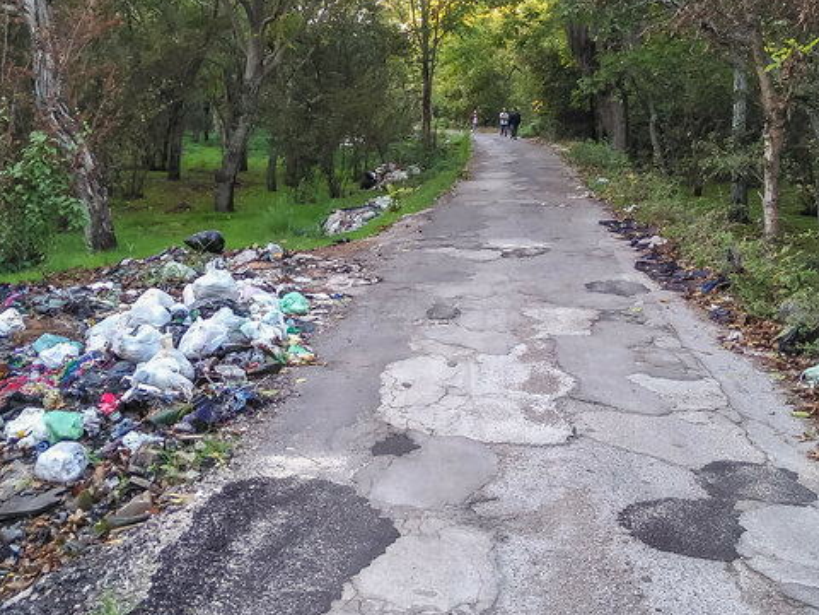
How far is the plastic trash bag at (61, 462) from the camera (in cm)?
471.1
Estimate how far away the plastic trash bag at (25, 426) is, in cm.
525.0
